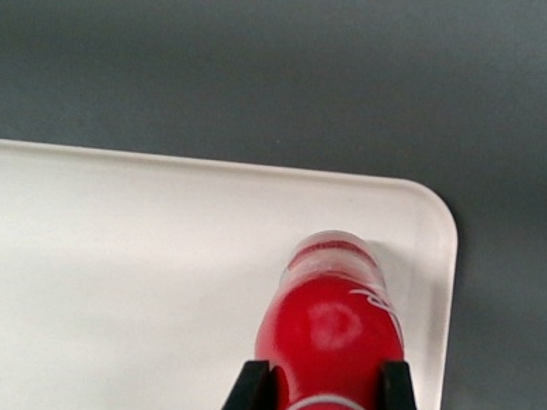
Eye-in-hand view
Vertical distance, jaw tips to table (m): 0.16
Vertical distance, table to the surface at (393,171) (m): 0.00
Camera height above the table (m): 0.32
